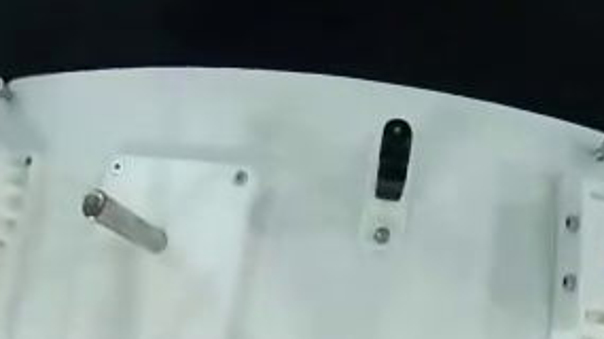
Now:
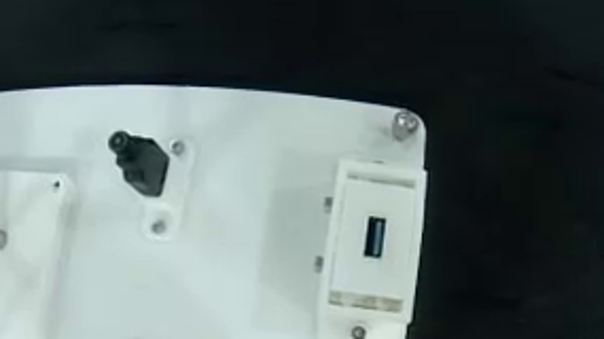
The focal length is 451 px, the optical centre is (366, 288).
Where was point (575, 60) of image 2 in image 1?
out of view
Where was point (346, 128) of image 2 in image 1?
[556, 144]
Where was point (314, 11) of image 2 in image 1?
[498, 24]
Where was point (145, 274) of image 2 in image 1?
[360, 287]
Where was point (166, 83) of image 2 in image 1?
[354, 79]
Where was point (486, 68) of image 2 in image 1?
out of view
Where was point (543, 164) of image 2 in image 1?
out of view
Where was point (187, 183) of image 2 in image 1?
[405, 189]
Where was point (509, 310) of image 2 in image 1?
out of view
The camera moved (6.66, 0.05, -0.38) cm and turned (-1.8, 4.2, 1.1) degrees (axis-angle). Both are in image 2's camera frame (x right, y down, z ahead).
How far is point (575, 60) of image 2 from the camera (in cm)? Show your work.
Same point in image 1: out of view, so can't triangulate
Depth ≈ 18.1 cm
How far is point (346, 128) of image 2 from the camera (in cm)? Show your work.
Same point in image 1: (556, 144)
Lens distortion: too large to triangulate
Depth ≈ 15.7 cm
